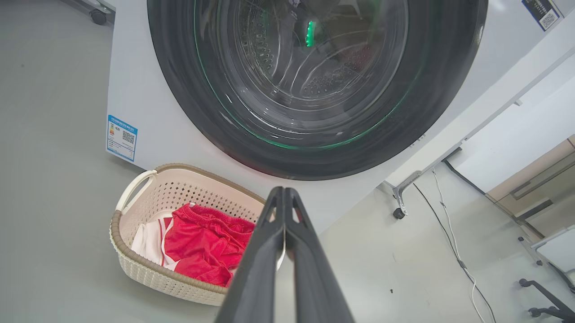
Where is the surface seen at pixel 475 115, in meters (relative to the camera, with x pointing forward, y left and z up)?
(0.730, -0.645, 0.136)

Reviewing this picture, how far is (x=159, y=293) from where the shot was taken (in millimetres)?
384

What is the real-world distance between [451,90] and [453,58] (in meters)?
0.038

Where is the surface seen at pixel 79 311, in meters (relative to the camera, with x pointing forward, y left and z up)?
(0.307, 0.311, -0.236)

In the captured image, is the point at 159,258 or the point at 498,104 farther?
the point at 498,104

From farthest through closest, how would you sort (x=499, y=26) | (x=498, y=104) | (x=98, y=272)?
(x=498, y=104) → (x=98, y=272) → (x=499, y=26)

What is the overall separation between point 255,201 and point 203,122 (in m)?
0.174

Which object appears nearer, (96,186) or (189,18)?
(189,18)

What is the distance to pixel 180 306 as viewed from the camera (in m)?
0.389

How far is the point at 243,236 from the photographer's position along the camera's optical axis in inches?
15.77

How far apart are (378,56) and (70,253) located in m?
0.572

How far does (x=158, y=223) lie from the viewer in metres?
0.366

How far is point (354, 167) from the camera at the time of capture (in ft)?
1.127

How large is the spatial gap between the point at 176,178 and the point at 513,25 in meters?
0.518

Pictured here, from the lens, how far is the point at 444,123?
32.1 cm

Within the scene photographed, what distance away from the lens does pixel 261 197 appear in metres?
0.435

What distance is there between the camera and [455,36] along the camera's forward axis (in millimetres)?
253
